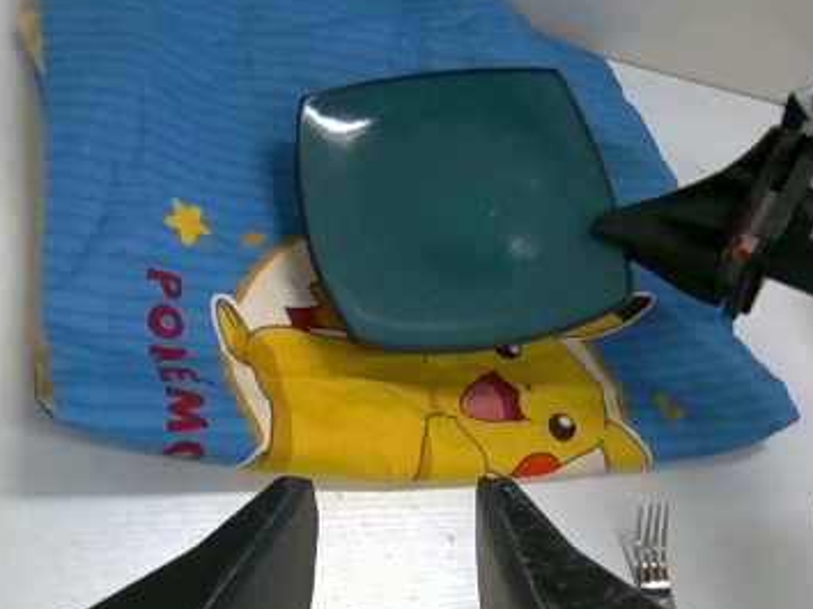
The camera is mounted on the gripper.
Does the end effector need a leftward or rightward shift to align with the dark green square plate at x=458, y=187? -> right
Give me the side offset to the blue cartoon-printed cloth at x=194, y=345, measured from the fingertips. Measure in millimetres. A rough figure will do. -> left: 113
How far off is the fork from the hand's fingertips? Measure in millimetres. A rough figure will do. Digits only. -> 411
